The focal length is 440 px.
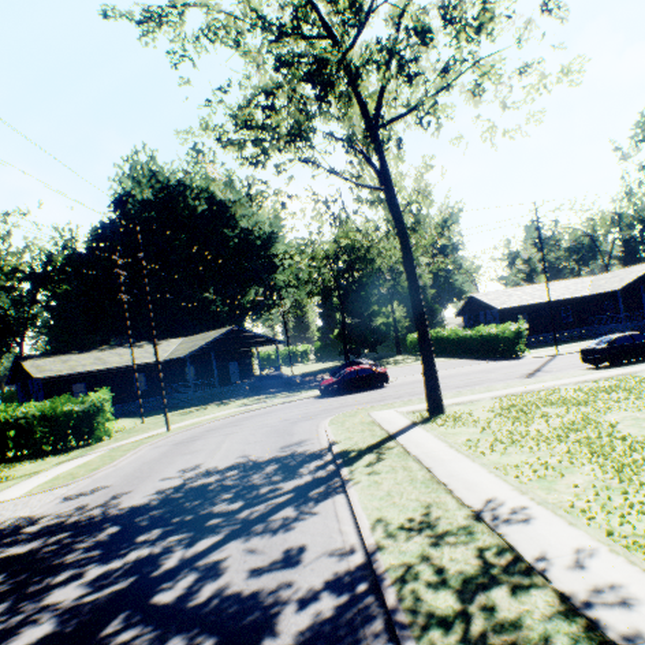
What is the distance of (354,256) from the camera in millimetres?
50996

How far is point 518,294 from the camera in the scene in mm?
48157

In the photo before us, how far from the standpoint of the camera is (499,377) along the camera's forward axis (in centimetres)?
2552

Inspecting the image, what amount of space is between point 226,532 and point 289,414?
15160 mm

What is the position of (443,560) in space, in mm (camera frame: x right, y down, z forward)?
(1838, 3623, 6357)

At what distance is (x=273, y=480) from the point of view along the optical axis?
12368 mm

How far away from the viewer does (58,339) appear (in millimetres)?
77780

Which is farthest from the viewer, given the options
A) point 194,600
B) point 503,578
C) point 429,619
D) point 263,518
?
point 263,518

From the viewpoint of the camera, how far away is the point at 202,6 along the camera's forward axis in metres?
14.8

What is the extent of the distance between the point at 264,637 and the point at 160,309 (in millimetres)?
52657

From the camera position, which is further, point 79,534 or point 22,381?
point 22,381

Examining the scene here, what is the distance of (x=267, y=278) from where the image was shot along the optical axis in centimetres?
7472

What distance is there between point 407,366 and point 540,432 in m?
31.5

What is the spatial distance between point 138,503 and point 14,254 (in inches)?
1856

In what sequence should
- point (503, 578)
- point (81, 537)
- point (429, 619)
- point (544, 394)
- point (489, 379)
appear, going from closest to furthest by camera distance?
point (429, 619)
point (503, 578)
point (81, 537)
point (544, 394)
point (489, 379)

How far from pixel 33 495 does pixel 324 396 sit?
18.0 meters

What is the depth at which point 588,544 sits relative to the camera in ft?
20.0

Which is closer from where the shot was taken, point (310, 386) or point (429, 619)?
point (429, 619)

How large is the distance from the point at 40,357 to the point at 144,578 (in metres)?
38.8

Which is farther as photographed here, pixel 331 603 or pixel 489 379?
pixel 489 379

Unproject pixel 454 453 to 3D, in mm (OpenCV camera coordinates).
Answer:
(3658, 3633, 11729)

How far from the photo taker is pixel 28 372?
3946 cm

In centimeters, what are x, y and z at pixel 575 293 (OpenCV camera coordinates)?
(2736, -304, 4591)
